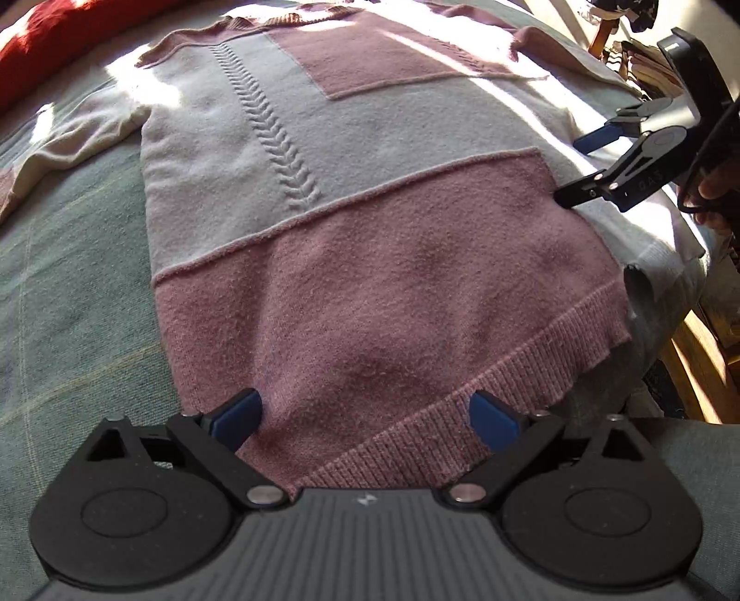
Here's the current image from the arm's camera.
**is the spot at <219, 476> behind the spot at <128, 93> depth-wise
Answer yes or no.**
No

**Please tell me whether the spot at <212, 384> or the spot at <195, 85> is farther from the camera.**
spot at <195, 85>

**Depth of the spot at <307, 48> from the viewer? [mm]**
269

